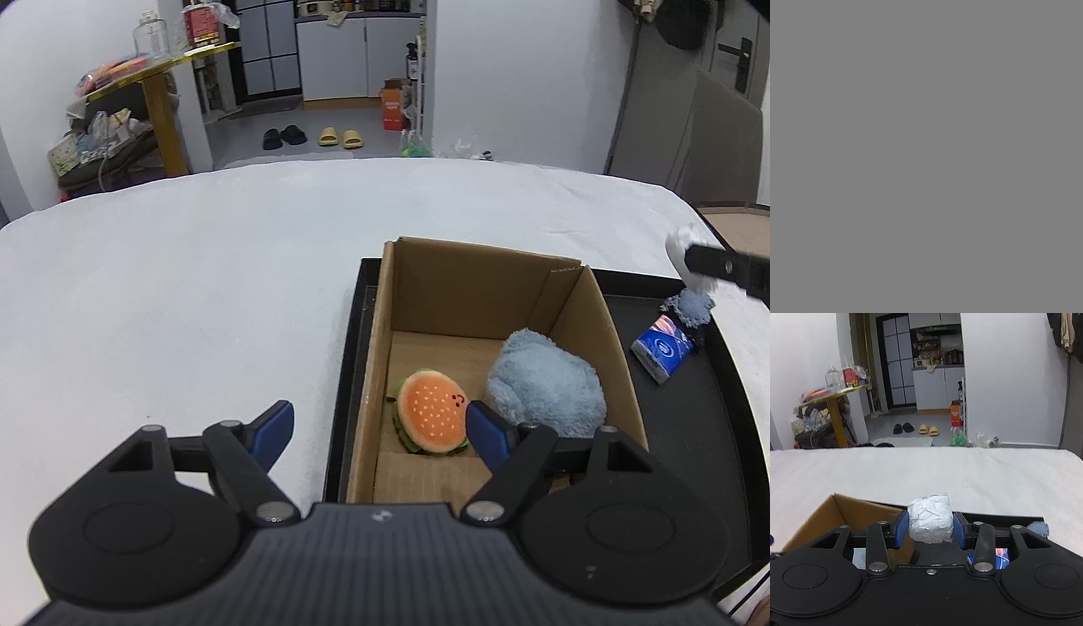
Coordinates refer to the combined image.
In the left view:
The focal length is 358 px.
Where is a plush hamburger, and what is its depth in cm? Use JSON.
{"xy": [433, 416], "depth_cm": 22.7}
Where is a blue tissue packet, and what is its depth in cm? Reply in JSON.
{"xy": [663, 346], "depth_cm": 26.9}
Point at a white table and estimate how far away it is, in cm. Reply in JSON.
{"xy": [192, 299], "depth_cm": 37.0}
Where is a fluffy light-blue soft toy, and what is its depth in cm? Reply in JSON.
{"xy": [547, 381], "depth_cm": 19.1}
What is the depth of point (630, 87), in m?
1.082
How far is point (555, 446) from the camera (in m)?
0.085
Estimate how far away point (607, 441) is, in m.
0.079
